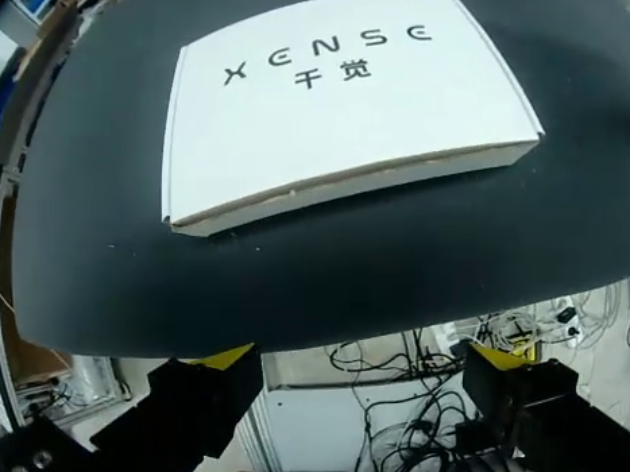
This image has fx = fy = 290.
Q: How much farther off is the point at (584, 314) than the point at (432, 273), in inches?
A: 21.5
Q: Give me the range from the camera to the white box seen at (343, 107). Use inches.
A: 4.9
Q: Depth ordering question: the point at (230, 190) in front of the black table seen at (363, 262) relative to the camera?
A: yes
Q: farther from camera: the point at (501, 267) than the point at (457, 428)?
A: no
